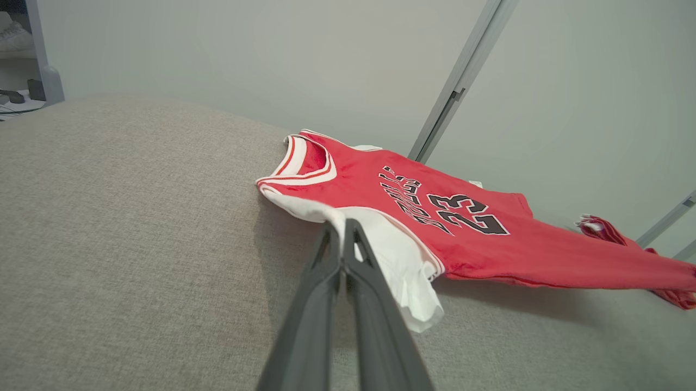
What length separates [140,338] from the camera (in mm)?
145

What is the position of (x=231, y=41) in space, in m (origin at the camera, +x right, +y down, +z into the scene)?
(-0.276, -0.391, 0.612)

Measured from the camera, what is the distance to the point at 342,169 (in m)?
0.36

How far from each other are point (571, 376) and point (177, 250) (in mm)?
342

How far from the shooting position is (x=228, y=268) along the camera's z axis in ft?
0.63

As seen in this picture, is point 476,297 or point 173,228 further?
point 476,297

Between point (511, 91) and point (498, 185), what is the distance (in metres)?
0.30

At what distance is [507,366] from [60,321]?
0.30 meters

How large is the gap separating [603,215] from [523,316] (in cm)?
103.8

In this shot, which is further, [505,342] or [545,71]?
[545,71]

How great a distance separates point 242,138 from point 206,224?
0.18 m

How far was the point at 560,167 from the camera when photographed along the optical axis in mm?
841

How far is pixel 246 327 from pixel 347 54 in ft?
2.16

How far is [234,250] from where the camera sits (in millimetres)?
205

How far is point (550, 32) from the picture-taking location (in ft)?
2.07

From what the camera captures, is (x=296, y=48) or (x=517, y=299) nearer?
(x=517, y=299)

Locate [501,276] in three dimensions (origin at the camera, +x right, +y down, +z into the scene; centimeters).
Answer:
(13.3, 6.0, 23.1)

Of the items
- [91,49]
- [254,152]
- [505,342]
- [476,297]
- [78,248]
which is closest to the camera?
[78,248]

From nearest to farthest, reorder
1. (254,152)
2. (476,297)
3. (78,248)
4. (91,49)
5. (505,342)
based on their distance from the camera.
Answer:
(78,248), (505,342), (476,297), (254,152), (91,49)

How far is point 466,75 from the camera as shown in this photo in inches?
27.12

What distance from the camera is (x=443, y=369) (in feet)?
0.62

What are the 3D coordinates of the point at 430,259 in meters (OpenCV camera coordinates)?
(0.059, 0.038, 0.193)

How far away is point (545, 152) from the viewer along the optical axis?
0.81 m
